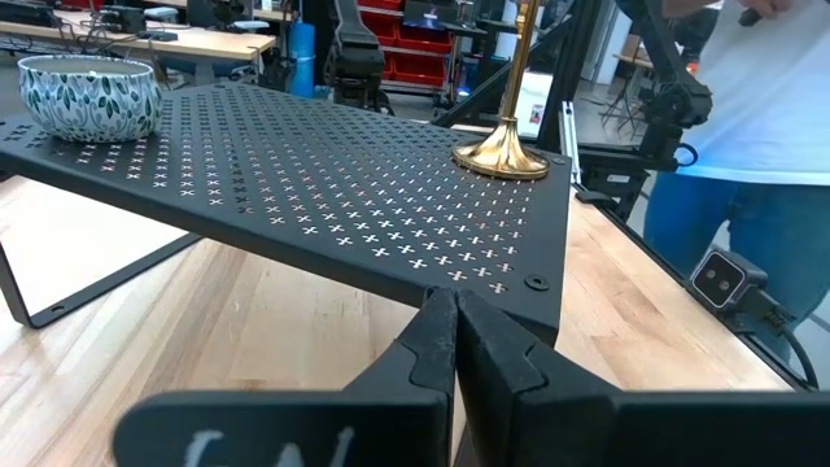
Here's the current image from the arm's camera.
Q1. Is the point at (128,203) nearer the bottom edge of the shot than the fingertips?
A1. No.

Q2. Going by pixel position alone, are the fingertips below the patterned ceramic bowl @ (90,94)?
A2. Yes.

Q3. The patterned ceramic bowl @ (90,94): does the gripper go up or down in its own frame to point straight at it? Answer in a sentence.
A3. To aim directly at the patterned ceramic bowl @ (90,94), the end effector must shift, in its own frame, up.

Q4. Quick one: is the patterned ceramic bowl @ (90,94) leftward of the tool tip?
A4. Yes

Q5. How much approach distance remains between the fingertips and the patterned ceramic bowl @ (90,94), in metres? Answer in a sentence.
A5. The approach depth from the fingertips to the patterned ceramic bowl @ (90,94) is about 0.122 metres.

